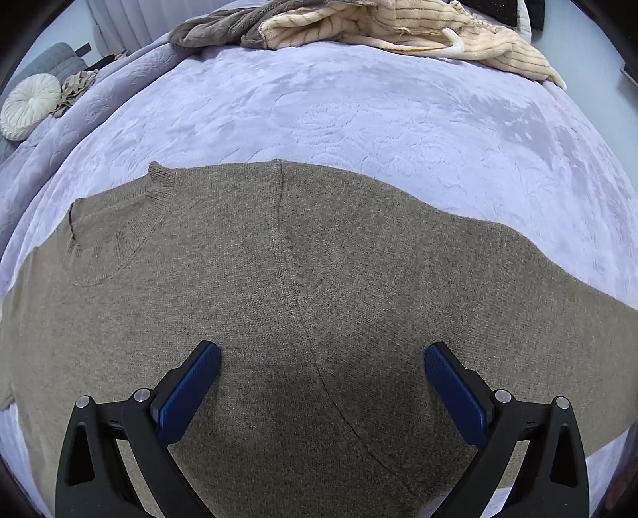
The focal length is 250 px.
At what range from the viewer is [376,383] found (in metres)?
0.110

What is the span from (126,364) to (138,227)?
95mm

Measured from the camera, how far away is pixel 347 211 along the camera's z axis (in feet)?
0.448

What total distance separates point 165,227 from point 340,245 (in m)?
0.115

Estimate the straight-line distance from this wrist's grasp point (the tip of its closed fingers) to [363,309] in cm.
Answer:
2.9

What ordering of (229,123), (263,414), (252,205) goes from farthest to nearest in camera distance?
(229,123) > (252,205) > (263,414)

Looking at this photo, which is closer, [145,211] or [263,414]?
[263,414]

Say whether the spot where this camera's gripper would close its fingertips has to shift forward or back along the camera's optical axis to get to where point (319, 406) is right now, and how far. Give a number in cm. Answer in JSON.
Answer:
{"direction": "back", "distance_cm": 2.2}

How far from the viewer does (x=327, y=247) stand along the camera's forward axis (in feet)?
0.428

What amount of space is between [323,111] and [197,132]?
107 mm

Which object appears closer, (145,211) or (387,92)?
(145,211)

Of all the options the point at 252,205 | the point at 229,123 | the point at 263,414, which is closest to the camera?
the point at 263,414

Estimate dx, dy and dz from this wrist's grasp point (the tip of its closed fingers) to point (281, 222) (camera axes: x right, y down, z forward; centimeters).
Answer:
(-2.2, -6.3, 0.6)

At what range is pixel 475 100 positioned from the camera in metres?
0.180

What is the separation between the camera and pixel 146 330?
11.6 cm

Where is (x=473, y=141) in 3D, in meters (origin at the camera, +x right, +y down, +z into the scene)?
(0.131, -0.112, 0.160)

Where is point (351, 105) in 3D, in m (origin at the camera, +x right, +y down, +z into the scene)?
(0.024, -0.132, 0.163)

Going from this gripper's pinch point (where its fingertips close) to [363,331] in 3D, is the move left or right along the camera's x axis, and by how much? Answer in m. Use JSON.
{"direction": "right", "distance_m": 0.021}

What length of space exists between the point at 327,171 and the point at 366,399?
0.133 metres

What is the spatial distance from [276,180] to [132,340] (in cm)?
13.5

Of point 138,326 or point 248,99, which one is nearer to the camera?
point 138,326

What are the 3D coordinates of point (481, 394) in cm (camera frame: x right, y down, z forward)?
(5.3, 4.1, 6.1)

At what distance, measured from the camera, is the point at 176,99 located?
7.51 inches

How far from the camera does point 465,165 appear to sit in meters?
0.152

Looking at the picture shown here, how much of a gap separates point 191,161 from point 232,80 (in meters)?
0.121

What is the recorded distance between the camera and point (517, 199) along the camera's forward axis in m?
0.145

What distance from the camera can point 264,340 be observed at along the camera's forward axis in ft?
0.394
